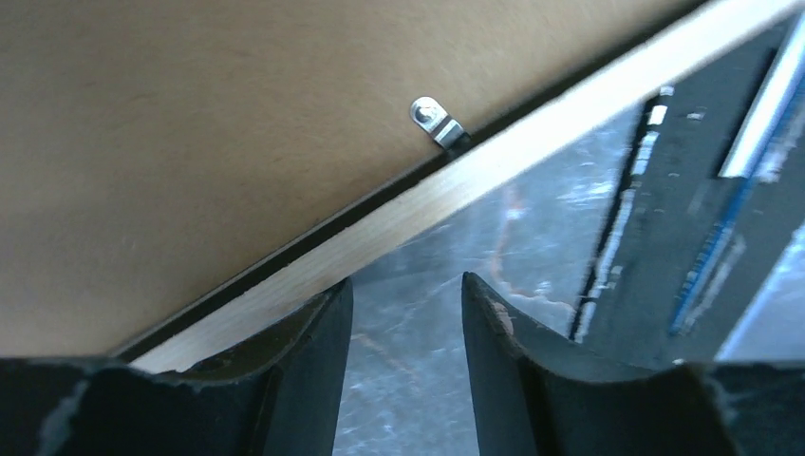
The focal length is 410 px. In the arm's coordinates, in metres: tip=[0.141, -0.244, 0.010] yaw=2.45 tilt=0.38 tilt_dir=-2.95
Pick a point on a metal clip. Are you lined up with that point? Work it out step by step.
Metal clip: pixel (431, 118)
Where the gripper would land: (400, 270)
Error right in the picture: about 0.010 m
Error up in the picture: about 0.058 m
Picture right, in the arm's axes = (cos(yaw), sin(yaw)) = (cos(2.45), sin(2.45)) = (-0.770, 0.638)
Picture up, in the arm's axes = (-sin(yaw), cos(yaw)) = (-0.638, -0.770)
Move = error right * picture right + error up * picture up = 0.010 * (-0.770, 0.638) + 0.058 * (-0.638, -0.770) = (-0.045, -0.038) m
Target = tip + move = (0.141, -0.244) + (-0.045, -0.038) = (0.096, -0.282) m
Distance to move = sqrt((-0.045)^2 + (-0.038)^2) = 0.059 m
Lined up (within 0.02 m)? 0.059 >= 0.02, so no
